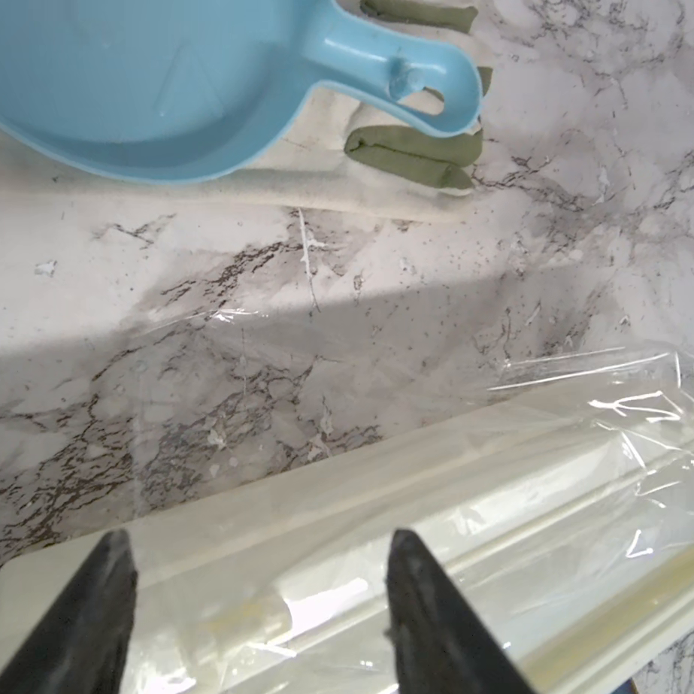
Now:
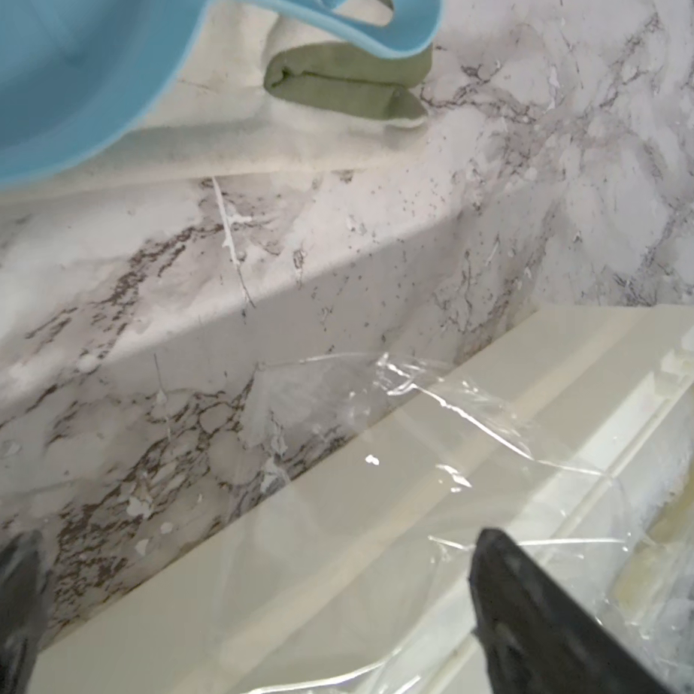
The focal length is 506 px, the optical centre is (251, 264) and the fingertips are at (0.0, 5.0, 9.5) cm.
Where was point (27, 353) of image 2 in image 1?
[160, 304]
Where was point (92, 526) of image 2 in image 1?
[182, 441]
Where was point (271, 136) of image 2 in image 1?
[345, 185]
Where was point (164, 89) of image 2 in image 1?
[272, 144]
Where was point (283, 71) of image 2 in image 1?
[359, 141]
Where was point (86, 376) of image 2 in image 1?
[195, 330]
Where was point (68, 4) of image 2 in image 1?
[221, 84]
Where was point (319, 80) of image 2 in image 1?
[386, 151]
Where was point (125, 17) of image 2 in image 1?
[255, 95]
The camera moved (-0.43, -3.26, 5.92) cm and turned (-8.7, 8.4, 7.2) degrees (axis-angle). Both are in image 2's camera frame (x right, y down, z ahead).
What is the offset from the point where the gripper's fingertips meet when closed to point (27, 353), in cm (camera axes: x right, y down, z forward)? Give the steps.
In image 1: (160, 304)
Lens distortion: small
With the camera's turn undone = (160, 304) rotated by (8.7, -8.4, -7.2) degrees = (82, 243)
Parallax in y = 243 − 353 = -110 px
Pixels from centre = 243 − 264 = -21 px
Depth = (focal length × move down − pixels from centre × move ahead) ÷ parallax = (506 × (-3.26) − (-21) × 5.92) ÷ (-110) = (-1649.56 − (-124.32)) ÷ (-110) = -1525.24 ÷ (-110) = 13.9 cm
Right of the camera ≈ -6.2 cm
Down from the camera ≈ 2.3 cm
Offset = (right, down, depth) − fingertips = (-6.2, 2.3, 13.9) − (0.0, 5.0, 9.5) = (-6.2, -2.7, 4.4) cm
Between the fingers? no
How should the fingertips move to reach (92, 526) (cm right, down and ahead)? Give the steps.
In image 1: (182, 441)
Lens distortion: small
With the camera's turn undone = (182, 441) rotated by (8.7, -8.4, -7.2) degrees = (127, 374)
Parallax in y = 374 − 526 = -152 px
Pixels from centre = 374 − 264 = 110 px
Depth = (focal length × move down − pixels from centre × move ahead) ÷ parallax = (506 × (-3.26) − 110 × 5.92) ÷ (-152) = (-1649.56 − 651.2) ÷ (-152) = -2300.76 ÷ (-152) = 15.1 cm
Right of the camera ≈ -4.8 cm
Down from the camera ≈ 7.3 cm
Offset = (right, down, depth) − fingertips = (-4.8, 7.3, 15.1) − (0.0, 5.0, 9.5) = (-4.8, 2.3, 5.6) cm
Between the fingers? no
